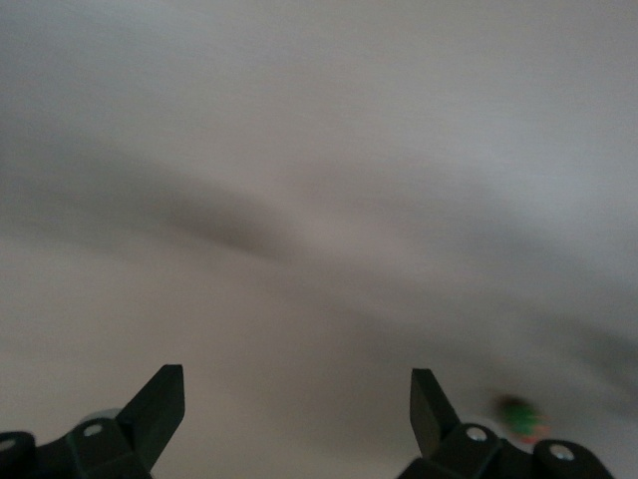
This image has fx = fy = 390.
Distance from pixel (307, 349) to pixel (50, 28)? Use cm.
It comes to 26.0 cm.
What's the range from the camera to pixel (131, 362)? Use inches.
11.4 in, roughly.
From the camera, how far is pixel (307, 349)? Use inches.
Close to 11.7 in.
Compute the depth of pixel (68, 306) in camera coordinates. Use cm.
27.1 cm or so.
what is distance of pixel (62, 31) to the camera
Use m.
That's 0.216 m.
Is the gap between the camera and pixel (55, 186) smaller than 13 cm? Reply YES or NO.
NO
